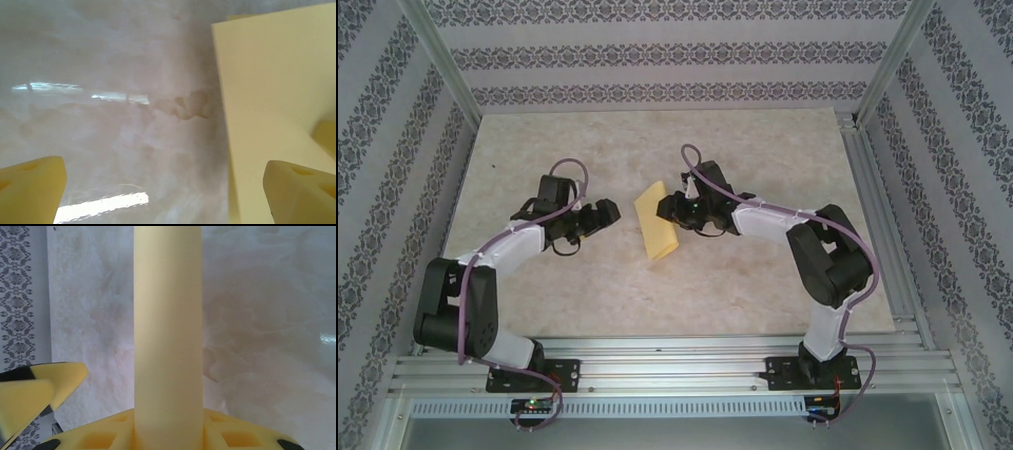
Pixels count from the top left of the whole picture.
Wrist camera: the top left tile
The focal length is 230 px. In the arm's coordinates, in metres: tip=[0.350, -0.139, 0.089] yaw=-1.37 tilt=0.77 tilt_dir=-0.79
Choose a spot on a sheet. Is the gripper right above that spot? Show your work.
Sheet: pixel (278, 73)
Where the gripper would land: (93, 131)
Error right in the image ≈ 0.105 m
Error up in the image ≈ 0.040 m
Image right, in the arm's axes = (cos(yaw), sin(yaw)) = (cos(-1.37), sin(-1.37)) = (0.199, -0.980)
Image up, in the arm's axes = (-sin(yaw), cos(yaw)) = (0.980, 0.199)
Move = error right × image right + error up × image up = 0.105 × (0.199, -0.980) + 0.040 × (0.980, 0.199) = (0.060, -0.095) m
Goal = tip + move = (0.350, -0.139) + (0.060, -0.095) = (0.410, -0.234) m
Length of the move = √(0.060² + (-0.095)²) = 0.112 m
Lined up (within 0.02 m)? 0.112 ≥ 0.02, so no
